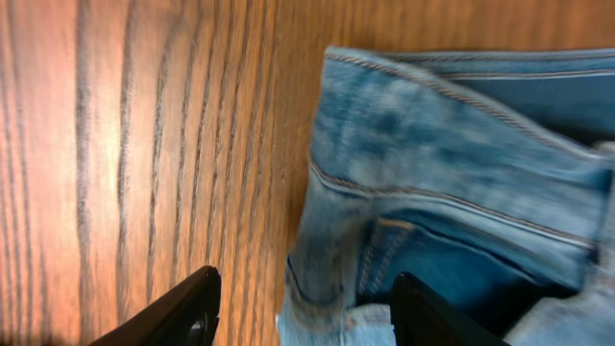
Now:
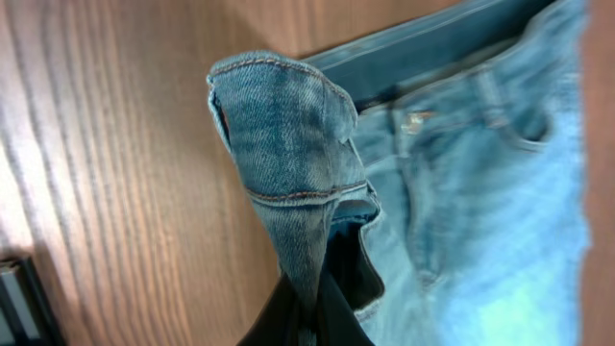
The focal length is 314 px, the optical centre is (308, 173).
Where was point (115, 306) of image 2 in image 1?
out of view
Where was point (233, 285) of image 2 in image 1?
out of view
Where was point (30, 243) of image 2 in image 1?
[75, 333]
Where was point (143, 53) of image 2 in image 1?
[288, 101]
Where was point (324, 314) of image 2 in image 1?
on the gripper
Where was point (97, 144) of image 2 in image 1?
[192, 219]
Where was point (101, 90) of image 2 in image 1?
[217, 146]
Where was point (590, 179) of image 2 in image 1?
out of view
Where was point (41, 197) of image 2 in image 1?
[104, 276]
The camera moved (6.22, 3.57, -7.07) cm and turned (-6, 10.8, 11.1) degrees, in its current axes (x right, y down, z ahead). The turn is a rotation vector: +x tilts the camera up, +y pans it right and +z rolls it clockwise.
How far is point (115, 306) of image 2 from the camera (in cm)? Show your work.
In image 1: out of view, so can't triangulate
Depth by eye ≈ 22.8 cm
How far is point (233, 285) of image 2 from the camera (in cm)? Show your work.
In image 1: out of view, so can't triangulate
Depth by eye ≈ 25.1 cm
